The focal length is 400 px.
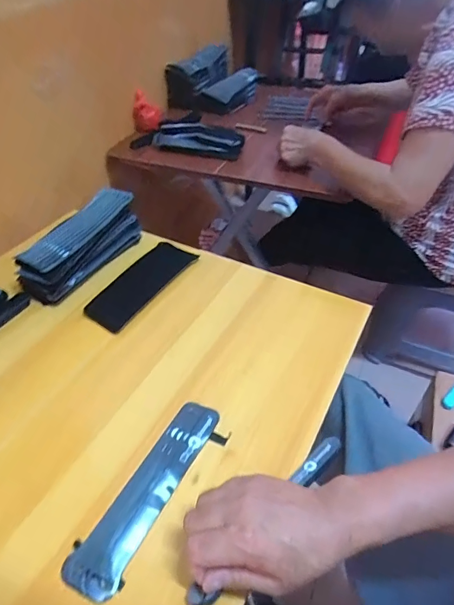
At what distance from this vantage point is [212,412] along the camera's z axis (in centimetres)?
45.9

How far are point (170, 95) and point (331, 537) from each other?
108.3 centimetres

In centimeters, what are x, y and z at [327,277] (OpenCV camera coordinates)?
(25.8, -6.6, 103.4)

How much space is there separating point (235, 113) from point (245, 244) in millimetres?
354

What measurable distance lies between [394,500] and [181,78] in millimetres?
1081

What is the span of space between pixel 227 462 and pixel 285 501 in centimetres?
10.7

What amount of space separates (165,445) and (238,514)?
0.453ft

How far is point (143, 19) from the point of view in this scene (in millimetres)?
1485

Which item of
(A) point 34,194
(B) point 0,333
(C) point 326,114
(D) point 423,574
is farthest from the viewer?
(C) point 326,114

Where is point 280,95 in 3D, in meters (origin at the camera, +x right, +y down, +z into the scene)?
(0.151, -0.586, 1.138)

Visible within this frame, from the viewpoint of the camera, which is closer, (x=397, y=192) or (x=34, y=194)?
(x=397, y=192)

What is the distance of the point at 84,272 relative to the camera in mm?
618

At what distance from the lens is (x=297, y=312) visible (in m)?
0.577

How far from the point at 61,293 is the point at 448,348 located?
909 millimetres

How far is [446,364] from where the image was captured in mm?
1034

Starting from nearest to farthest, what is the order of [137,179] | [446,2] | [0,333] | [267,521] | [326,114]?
[267,521] < [0,333] < [446,2] < [326,114] < [137,179]

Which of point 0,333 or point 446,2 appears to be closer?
point 0,333

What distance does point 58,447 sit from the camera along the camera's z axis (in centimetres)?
45.6

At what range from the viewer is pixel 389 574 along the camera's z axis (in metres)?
0.449

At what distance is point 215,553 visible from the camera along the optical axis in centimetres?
30.6

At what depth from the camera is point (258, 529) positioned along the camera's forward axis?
309 millimetres

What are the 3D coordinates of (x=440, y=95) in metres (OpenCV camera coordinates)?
(0.317, -0.308, 0.599)

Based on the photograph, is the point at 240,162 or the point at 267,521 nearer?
the point at 267,521
